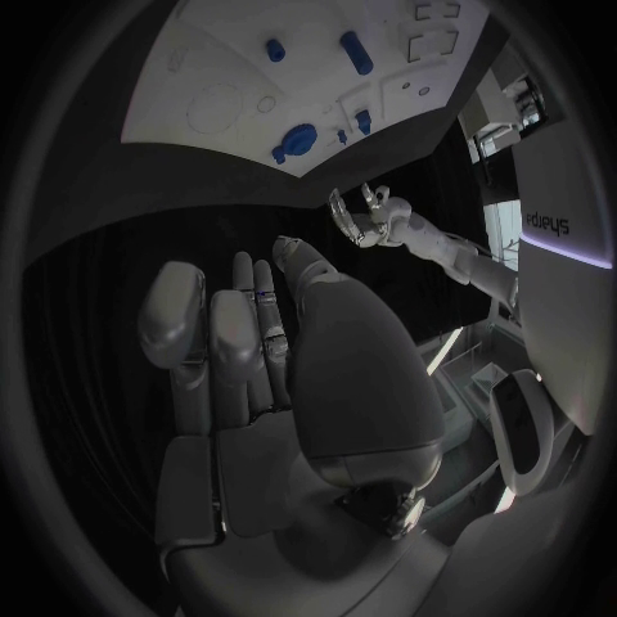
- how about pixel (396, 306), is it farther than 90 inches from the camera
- no
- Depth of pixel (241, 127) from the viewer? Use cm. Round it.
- Roughly 17 centimetres from the viewpoint.
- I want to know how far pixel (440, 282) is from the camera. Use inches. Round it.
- The camera is 44 inches from pixel (440, 282).
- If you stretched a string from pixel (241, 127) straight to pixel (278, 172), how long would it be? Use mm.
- Around 168 millimetres, point to point.
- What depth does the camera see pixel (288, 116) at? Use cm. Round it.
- 18 centimetres.
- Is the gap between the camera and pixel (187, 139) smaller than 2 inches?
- no
